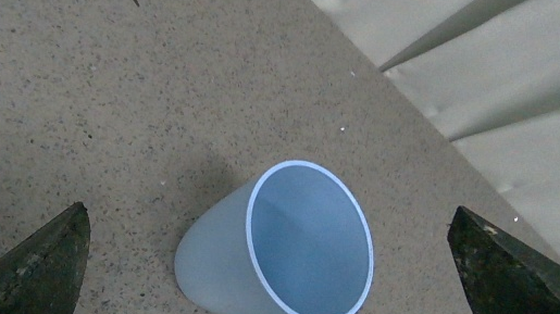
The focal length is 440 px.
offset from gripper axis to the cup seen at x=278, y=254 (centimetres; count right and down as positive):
[2.2, 12.8]
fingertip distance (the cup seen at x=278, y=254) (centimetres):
17.6
